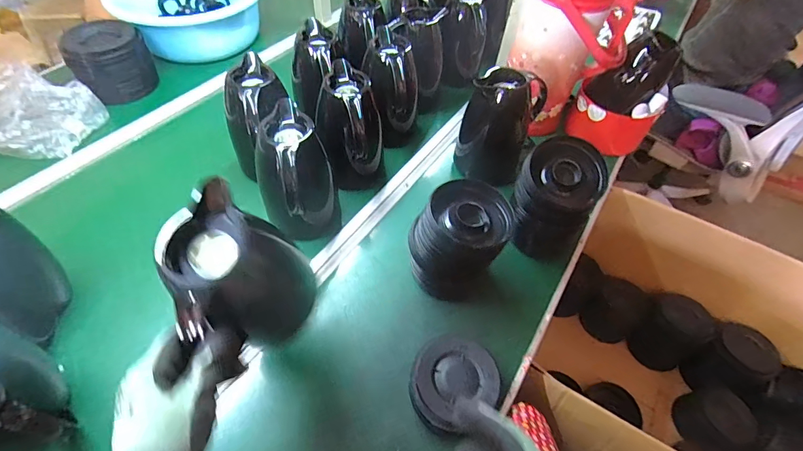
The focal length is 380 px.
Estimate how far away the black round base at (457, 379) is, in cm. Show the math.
Edge pixels: (454, 335), (454, 434)
True size ≈ 13.4 cm
Apparent size = 434 - 335 = 99 px
Distance = focal length * true size / apparent size = 380 * 13.4 / 99 = 51.4 cm
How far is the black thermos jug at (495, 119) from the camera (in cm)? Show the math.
Edge pixels: (516, 69), (480, 180)
True size ≈ 22.4 cm
Apparent size = sqrt((516 - 480)^2 + (180 - 69)^2) = 117 px
Distance = focal length * true size / apparent size = 380 * 22.4 / 117 = 72.8 cm
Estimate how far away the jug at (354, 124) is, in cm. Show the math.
Edge pixels: (335, 59), (374, 188)
True size ≈ 24.7 cm
Apparent size = sqrt((374 - 335)^2 + (188 - 59)^2) = 135 px
Distance = focal length * true size / apparent size = 380 * 24.7 / 135 = 69.5 cm
